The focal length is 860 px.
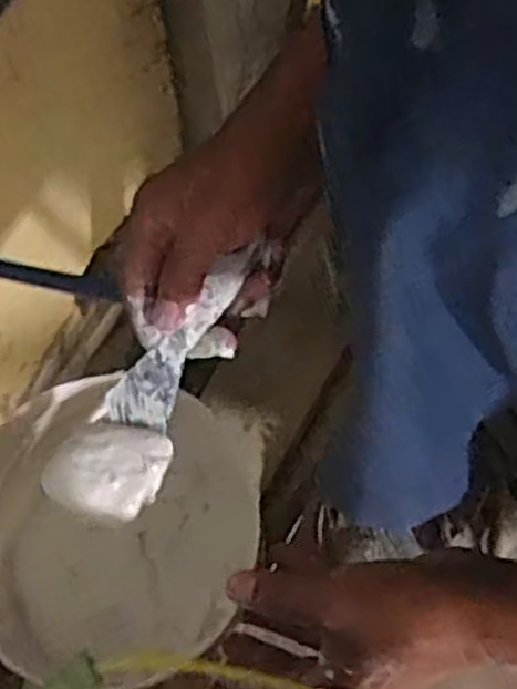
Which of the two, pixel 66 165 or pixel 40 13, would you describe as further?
pixel 66 165

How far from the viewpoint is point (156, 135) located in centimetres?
140.0

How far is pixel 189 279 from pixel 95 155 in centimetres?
84.5

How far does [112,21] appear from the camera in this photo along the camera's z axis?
1141mm

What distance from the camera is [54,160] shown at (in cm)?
116.0

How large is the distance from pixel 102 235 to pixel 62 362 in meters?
0.234

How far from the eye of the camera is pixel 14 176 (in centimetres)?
109.9

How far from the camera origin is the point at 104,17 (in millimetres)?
1121

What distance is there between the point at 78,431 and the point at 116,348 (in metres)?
1.165

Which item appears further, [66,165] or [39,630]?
[66,165]

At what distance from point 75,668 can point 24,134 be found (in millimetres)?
846

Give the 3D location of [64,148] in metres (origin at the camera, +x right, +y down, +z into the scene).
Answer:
(-0.258, -0.258, 1.169)

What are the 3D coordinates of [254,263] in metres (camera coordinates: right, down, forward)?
(-0.002, -0.045, 0.484)

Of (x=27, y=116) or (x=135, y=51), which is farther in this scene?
(x=135, y=51)

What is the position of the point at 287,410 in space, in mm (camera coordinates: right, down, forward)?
(19, 44, 563)

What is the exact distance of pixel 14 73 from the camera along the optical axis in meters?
0.996

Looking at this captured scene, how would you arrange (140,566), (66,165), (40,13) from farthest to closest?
(66,165)
(40,13)
(140,566)

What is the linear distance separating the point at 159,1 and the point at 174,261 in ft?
2.849

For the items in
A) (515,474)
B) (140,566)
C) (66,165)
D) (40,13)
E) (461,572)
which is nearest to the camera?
(461,572)

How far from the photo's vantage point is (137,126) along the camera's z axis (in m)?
1.342

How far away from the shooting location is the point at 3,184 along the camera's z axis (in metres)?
1.090

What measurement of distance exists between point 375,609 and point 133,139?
1.078 m

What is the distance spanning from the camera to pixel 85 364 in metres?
1.539
